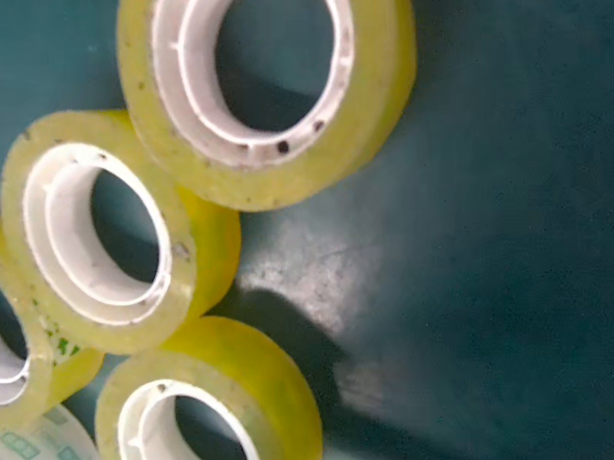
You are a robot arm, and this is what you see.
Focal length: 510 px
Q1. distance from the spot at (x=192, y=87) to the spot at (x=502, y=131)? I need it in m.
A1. Straight line: 0.055 m.

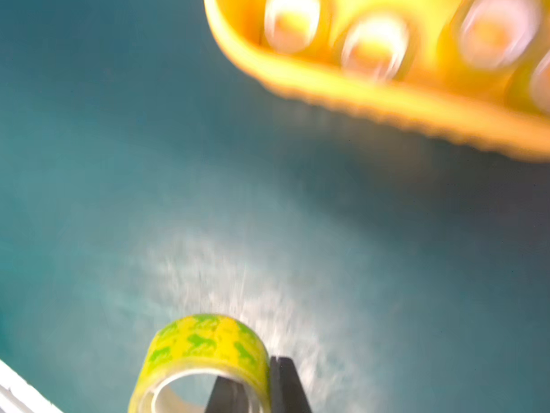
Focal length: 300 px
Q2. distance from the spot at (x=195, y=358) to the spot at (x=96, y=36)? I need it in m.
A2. Straight line: 0.261 m.

